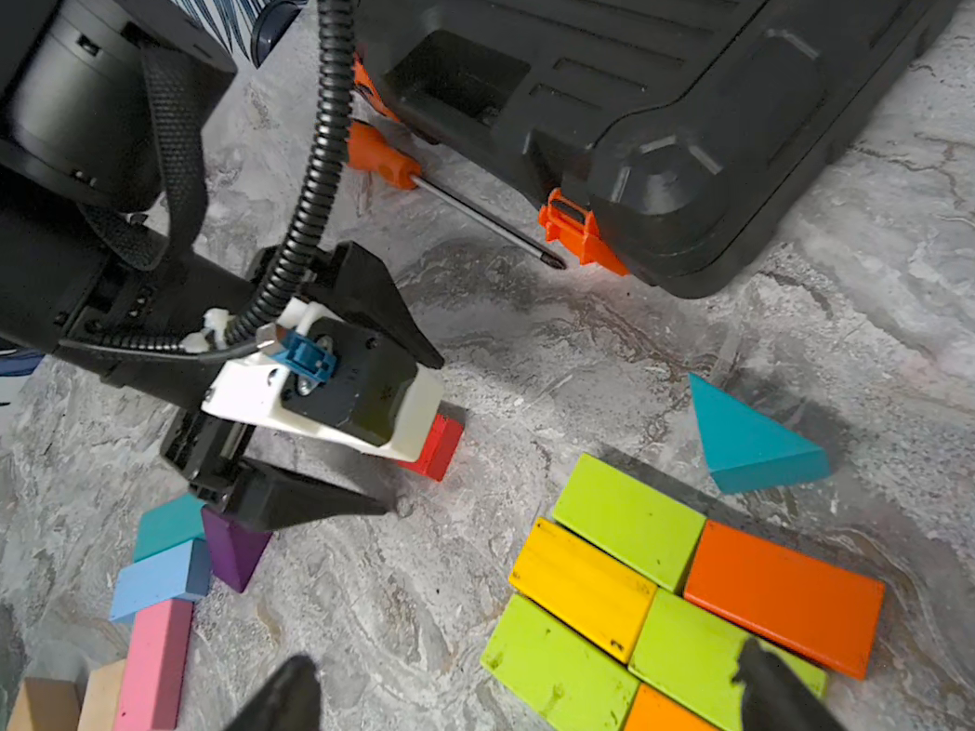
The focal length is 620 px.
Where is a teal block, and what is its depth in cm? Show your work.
Location: (757, 458)
Edge pixels: (723, 490), (765, 417)
Apparent span = sqrt((765 - 723)**2 + (490 - 417)**2) = 84 px
Real span ~ 3.2 cm
Depth = focal length * real span / apparent span = 620 * 3.2 / 84 = 23.6 cm
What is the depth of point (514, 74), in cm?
33.8
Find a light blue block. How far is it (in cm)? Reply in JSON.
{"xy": [174, 574], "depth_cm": 35.3}
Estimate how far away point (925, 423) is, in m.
0.233
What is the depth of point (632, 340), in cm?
30.7
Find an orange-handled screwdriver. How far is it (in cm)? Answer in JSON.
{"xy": [378, 159], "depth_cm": 44.4}
